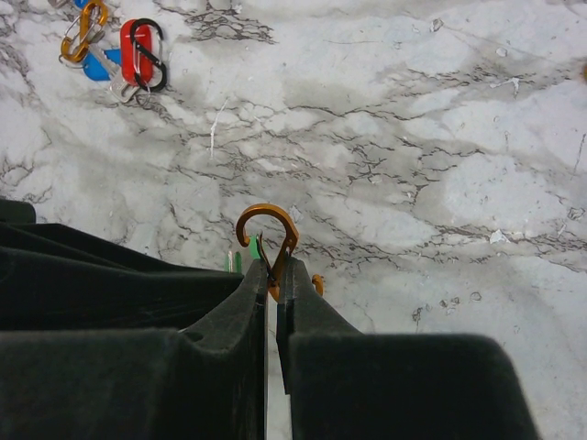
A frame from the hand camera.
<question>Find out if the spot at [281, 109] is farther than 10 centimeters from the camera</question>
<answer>Yes.</answer>
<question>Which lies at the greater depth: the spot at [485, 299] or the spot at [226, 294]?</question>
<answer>The spot at [485, 299].</answer>
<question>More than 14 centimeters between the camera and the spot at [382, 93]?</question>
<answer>Yes.</answer>
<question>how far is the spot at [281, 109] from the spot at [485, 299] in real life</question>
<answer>Around 17.4 centimeters.</answer>
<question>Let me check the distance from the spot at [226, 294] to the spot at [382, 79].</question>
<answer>Around 17.1 centimeters.</answer>
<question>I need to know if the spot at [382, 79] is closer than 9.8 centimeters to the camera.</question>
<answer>No.</answer>
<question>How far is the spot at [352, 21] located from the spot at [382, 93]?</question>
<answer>Around 5.1 centimeters.</answer>
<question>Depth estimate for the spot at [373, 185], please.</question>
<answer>Around 22.7 centimeters.</answer>
